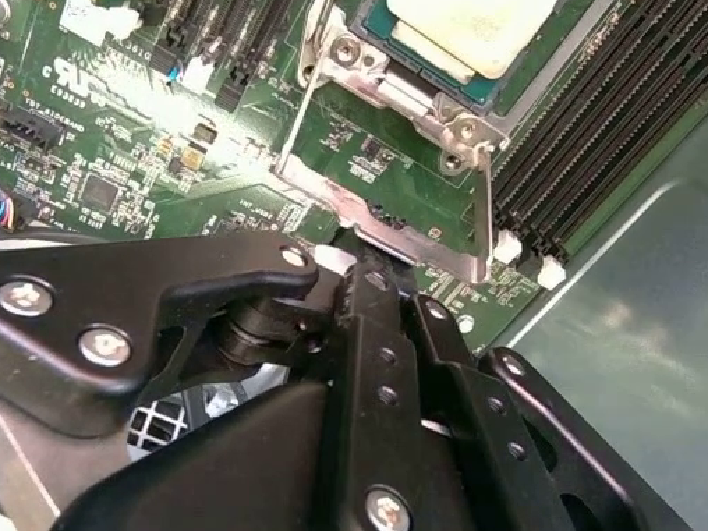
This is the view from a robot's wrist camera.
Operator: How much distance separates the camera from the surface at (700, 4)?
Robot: around 6.6 in
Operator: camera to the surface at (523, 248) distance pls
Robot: around 7.7 in
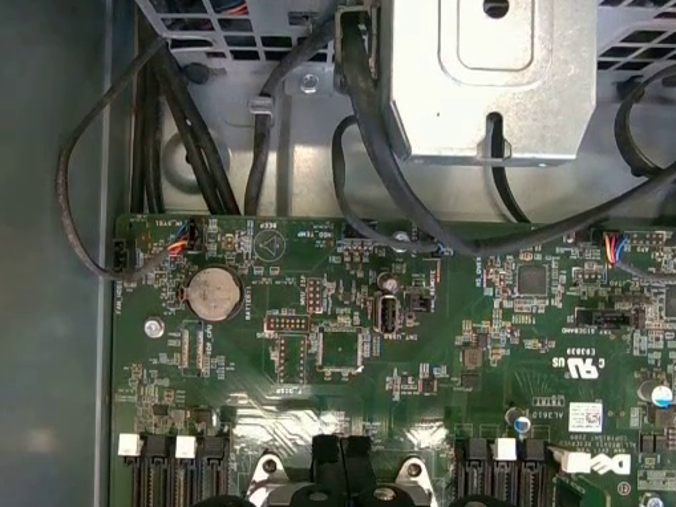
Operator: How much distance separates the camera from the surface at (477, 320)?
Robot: around 8.1 in
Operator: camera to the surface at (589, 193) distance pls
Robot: around 8.8 in
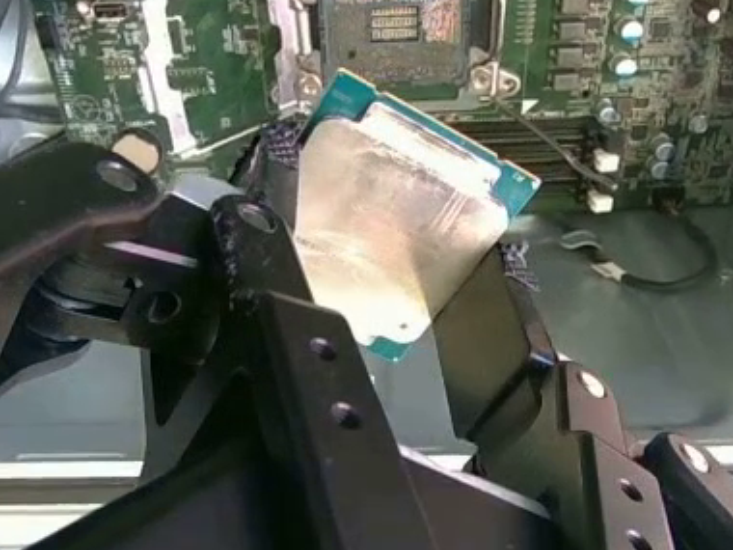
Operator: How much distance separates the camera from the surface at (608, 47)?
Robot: around 12.2 in
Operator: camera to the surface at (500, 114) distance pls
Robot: around 12.8 in
